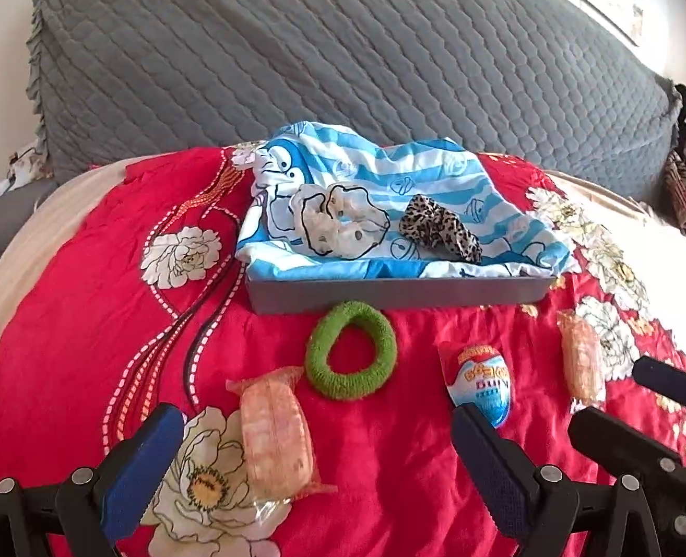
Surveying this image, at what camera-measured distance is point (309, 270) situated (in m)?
0.248

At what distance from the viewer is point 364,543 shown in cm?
14.4

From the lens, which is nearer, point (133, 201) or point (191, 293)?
point (191, 293)

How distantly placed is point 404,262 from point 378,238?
2.81 inches

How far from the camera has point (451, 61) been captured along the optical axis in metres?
0.563

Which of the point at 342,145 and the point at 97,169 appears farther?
the point at 97,169

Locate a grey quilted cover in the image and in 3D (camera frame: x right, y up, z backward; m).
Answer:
(325, 59), at (-0.025, 0.438, -0.533)

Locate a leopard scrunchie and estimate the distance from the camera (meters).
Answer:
(440, 228), 0.316 meters

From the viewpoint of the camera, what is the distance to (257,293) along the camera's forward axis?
25.6cm

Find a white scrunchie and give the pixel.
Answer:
(340, 221)

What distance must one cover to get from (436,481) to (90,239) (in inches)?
16.48

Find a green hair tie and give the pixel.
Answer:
(316, 361)

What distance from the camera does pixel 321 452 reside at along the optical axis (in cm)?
19.0

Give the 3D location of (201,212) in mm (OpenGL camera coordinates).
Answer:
(-168, 83, -358)

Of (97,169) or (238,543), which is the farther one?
(97,169)

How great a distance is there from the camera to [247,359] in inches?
9.38

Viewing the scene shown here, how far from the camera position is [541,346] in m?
0.257

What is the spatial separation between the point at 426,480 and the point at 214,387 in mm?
166

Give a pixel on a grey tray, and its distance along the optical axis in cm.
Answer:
[393, 296], 27.5 cm

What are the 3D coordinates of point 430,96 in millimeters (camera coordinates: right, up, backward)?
(195, 399, -607)

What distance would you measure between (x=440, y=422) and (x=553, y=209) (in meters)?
0.428

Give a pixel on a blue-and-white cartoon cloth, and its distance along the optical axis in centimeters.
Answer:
(376,174), 41.5 centimeters

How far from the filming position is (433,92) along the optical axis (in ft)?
1.978
